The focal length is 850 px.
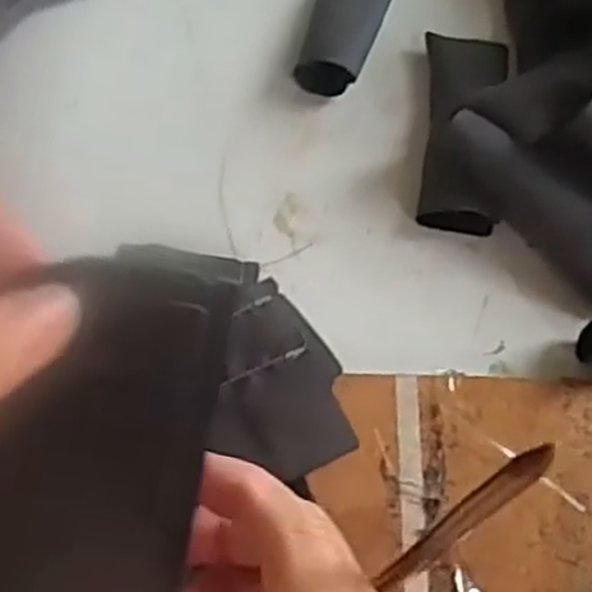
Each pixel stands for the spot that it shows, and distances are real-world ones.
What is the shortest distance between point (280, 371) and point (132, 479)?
16.3cm

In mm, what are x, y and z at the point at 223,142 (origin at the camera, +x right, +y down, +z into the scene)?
(-36, -77, 424)

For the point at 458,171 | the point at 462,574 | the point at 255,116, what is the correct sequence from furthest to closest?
the point at 255,116 → the point at 458,171 → the point at 462,574

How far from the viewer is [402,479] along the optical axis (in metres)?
0.355

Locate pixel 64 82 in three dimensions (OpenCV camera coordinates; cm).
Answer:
(-11.8, -10.9, 42.7)

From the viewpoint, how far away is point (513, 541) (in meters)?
0.347

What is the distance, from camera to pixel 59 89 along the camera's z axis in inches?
16.71

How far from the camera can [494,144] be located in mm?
385

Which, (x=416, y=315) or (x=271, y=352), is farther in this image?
(x=416, y=315)

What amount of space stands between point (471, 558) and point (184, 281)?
0.208m

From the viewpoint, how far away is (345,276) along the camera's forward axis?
39.7 cm

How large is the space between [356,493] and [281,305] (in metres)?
0.085

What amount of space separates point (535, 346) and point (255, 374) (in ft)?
0.423

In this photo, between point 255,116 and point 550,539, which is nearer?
point 550,539

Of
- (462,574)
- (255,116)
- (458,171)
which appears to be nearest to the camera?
(462,574)

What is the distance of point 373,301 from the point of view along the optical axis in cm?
39.4

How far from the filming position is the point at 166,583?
19.8 centimetres

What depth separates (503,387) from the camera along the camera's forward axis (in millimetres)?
371

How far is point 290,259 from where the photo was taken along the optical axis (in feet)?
1.304

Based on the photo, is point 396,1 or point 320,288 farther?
point 396,1

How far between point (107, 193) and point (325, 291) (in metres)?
0.116

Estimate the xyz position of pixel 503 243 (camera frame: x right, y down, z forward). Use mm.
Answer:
(97, -25, 409)

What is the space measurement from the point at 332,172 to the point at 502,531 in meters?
0.180
